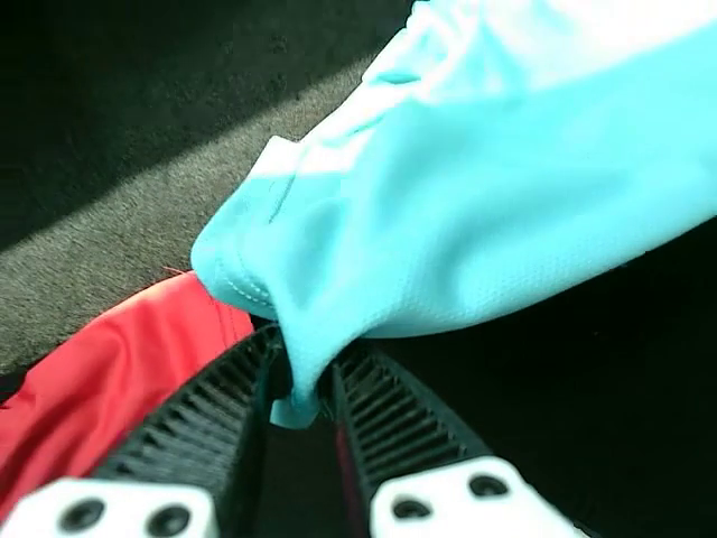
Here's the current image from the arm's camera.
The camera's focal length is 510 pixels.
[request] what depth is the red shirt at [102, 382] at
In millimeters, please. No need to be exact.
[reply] 279
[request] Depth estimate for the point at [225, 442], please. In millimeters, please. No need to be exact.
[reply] 89
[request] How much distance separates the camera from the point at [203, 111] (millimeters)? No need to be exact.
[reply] 298
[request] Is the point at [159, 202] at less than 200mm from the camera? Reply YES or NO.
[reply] NO.
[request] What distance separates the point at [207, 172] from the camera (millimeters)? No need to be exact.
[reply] 300
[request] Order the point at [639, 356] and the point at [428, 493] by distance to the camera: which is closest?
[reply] point at [428, 493]
